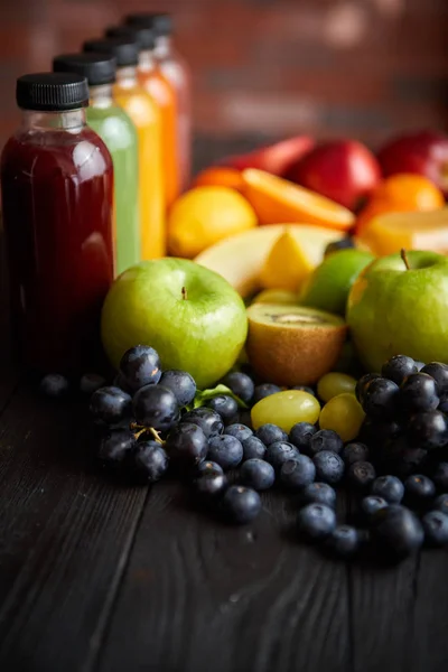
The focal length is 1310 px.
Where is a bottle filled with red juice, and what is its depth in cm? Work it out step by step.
Position in the image: (177, 83)
Endpoints: (155, 14), (188, 184)
Span in the image = sqrt((188 - 155)^2 + (184 - 14)^2) = 173 px
Actual span: about 13.6 cm
Depth = focal length * actual span / span in the image = 1310 * 13.6 / 173 = 103.0 cm
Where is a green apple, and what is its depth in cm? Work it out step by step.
Position in the image: (176, 317)
Endpoints: (106, 297), (244, 338)
Span in the image = sqrt((244 - 106)^2 + (338 - 297)^2) = 144 px
Actual span: about 8.0 cm
Depth = focal length * actual span / span in the image = 1310 * 8.0 / 144 = 72.8 cm
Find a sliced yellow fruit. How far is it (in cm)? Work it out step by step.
Position in the image: (258, 250)
Endpoints: (201, 264), (342, 233)
Span in the image = sqrt((342 - 201)^2 + (264 - 233)^2) = 144 px
Actual span: about 9.5 cm
Depth = focal length * actual span / span in the image = 1310 * 9.5 / 144 = 86.4 cm
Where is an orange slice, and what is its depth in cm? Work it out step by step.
Position in the image: (291, 203)
Endpoints: (244, 186), (353, 224)
Span in the image = sqrt((353 - 244)^2 + (224 - 186)^2) = 115 px
Actual span: about 8.3 cm
Depth = focal length * actual span / span in the image = 1310 * 8.3 / 115 = 94.5 cm
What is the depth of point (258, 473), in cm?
66.0
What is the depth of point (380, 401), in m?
0.67
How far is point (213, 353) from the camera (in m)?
0.72
